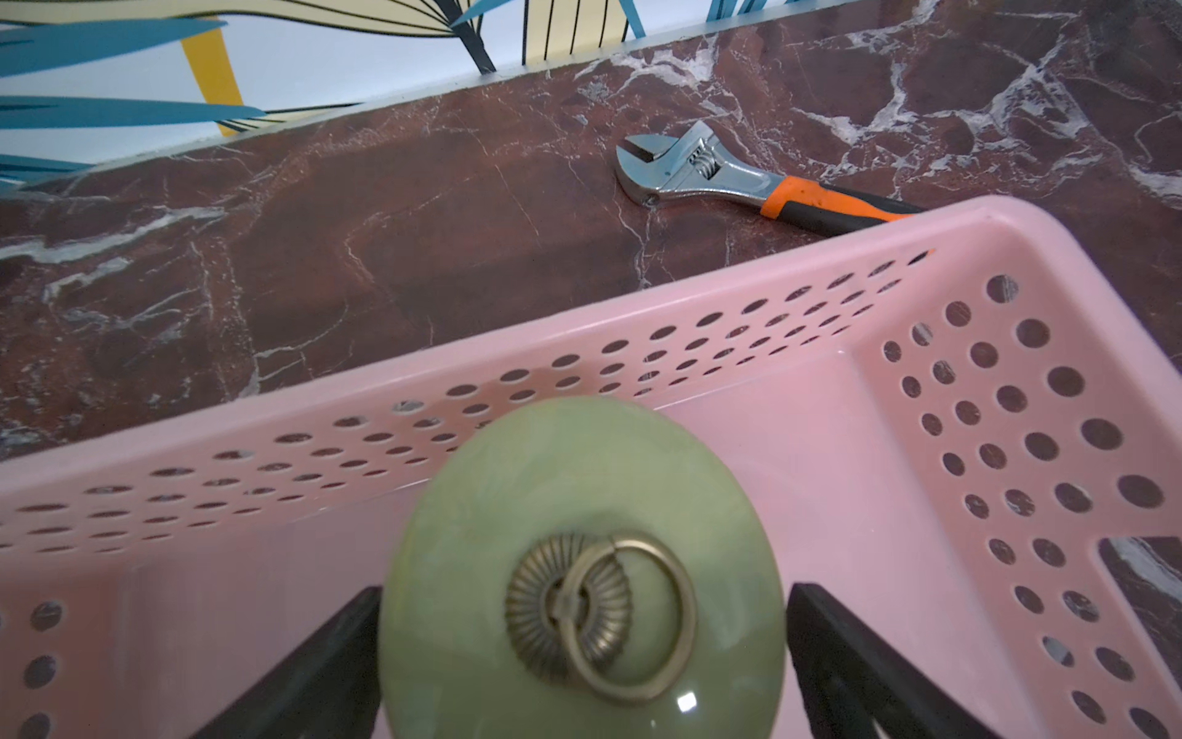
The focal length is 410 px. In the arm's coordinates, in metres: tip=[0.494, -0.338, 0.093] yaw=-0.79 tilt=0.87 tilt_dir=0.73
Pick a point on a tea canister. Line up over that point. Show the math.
Tea canister: at (577, 506)
Where the gripper would land: (590, 601)
Error right in the image ≈ -0.003 m
Error up in the image ≈ 0.017 m
Image right, in the arm's axes = (cos(yaw), sin(yaw)) = (cos(-0.79), sin(-0.79)) = (0.704, -0.710)
Image up, in the arm's axes = (-sin(yaw), cos(yaw)) = (0.710, 0.704)
Move = error right × image right + error up × image up = -0.003 × (0.704, -0.710) + 0.017 × (0.710, 0.704) = (0.010, 0.014) m
Goal = tip + move = (0.494, -0.338) + (0.010, 0.014) = (0.504, -0.324) m
Length of the move = √(0.010² + 0.014²) = 0.017 m
Lined up to begin with (within 0.02 m)? 0.017 < 0.02, so yes
